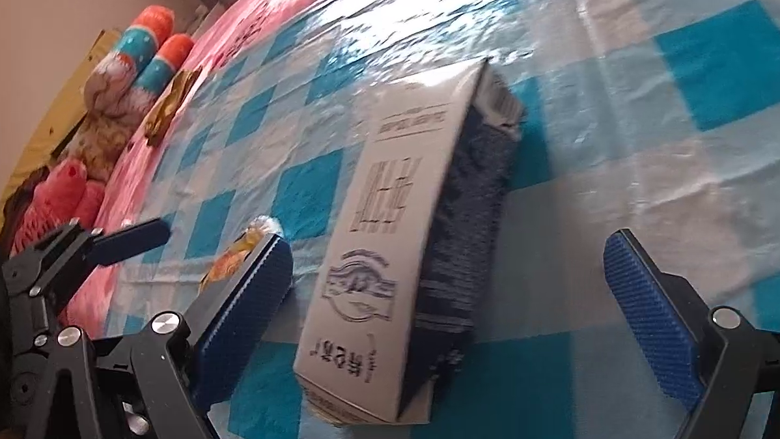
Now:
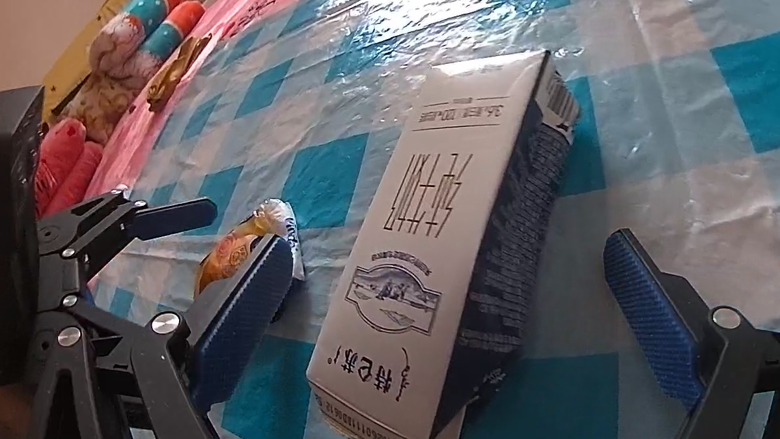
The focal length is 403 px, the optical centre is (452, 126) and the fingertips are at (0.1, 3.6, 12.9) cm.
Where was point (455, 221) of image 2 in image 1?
[407, 218]
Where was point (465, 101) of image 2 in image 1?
[416, 111]
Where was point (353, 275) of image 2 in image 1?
[327, 275]
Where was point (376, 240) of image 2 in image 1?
[344, 241]
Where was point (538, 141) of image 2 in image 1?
[483, 141]
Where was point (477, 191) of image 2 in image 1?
[424, 190]
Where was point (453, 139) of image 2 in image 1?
[406, 146]
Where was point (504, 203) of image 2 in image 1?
[450, 199]
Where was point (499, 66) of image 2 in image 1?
[445, 75]
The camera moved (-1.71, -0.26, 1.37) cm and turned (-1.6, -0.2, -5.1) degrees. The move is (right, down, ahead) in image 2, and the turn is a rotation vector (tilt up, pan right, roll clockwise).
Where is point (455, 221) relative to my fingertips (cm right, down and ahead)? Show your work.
Match in image 1: (407, 218)
Lens distortion: small
Without the rotation = (407, 218) rotated by (1.6, 0.2, 5.1) degrees = (401, 202)
Disparity in x = 401 - 455 = -54 px
Pixels from centre = 401 - 452 = -51 px
Depth = (focal length · move right - pixels from centre · move ahead) / disparity = (403 · (-1.71) - (-51) · 1.37) / (-54) = (-689.13 - (-69.87)) / (-54) = -619.26 / (-54) = 11.5 cm
Right of the camera = (x - centre x) · depth / focal length = (455 - 452) · 11.5 / 403 = 0.1 cm
Down from the camera = (y - centre y) · depth / focal length = (221 - 126) · 11.5 / 403 = 2.7 cm
Offset = (right, down, depth) - fingertips = (0.1, 2.7, 11.5) - (0.1, 3.6, 12.9) = (0.0, -0.9, -1.4) cm
Is that point where the fingertips would close? maybe
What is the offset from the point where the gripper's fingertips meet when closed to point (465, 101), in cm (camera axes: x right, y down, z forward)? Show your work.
Match in image 1: (416, 111)
Lens distortion: small
Without the rotation = (416, 111) rotated by (1.6, 0.2, 5.1) degrees = (419, 97)
Disparity in x = 419 - 465 = -46 px
Pixels from centre = 419 - 452 = -33 px
Depth = (focal length · move right - pixels from centre · move ahead) / disparity = (403 · (-1.71) - (-33) · 1.37) / (-46) = (-689.13 - (-45.21)) / (-46) = -643.92 / (-46) = 14.0 cm
Right of the camera = (x - centre x) · depth / focal length = (465 - 452) · 14.0 / 403 = 0.5 cm
Down from the camera = (y - centre y) · depth / focal length = (101 - 126) · 14.0 / 403 = -0.9 cm
Offset = (right, down, depth) - fingertips = (0.5, -0.9, 14.0) - (0.1, 3.6, 12.9) = (0.4, -4.5, 1.1) cm
Is that point where the fingertips would close? no
